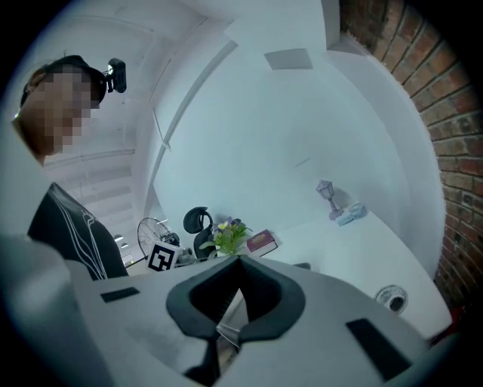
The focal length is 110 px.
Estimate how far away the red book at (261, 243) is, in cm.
56.7
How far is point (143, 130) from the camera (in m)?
1.460
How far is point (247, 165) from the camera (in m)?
0.696
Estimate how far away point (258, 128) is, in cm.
60.3
